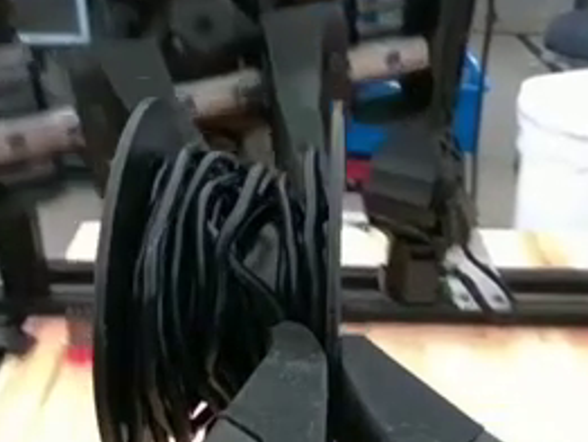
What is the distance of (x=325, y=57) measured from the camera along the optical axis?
23.7cm

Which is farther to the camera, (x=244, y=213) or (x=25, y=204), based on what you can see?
(x=25, y=204)

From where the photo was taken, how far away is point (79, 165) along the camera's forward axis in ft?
0.795

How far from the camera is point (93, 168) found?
0.767 ft

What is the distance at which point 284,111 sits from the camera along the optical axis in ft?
0.705

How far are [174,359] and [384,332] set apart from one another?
21.94 inches

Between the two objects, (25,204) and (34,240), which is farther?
(34,240)

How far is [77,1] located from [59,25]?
10.3 centimetres

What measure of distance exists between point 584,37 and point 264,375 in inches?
108.53

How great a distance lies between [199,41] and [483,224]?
222.6 cm

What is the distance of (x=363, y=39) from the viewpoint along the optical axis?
10.83 inches

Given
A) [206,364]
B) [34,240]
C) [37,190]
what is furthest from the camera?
[34,240]

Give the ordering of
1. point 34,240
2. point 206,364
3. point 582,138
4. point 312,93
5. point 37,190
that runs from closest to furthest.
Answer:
point 206,364
point 312,93
point 37,190
point 34,240
point 582,138

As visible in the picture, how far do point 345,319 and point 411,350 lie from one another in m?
0.069

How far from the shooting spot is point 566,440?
543mm

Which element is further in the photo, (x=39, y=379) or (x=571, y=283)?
(x=571, y=283)

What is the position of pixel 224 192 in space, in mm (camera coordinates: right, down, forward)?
(-12, -5, 120)

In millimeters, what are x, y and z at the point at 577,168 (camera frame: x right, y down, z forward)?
(654, -122, 1712)

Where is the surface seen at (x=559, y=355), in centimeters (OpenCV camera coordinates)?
(22.8, 11.5, 63.2)

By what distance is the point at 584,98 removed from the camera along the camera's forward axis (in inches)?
69.40

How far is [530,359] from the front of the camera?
628 millimetres

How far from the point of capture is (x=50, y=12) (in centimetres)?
223.4

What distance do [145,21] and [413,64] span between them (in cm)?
10.2
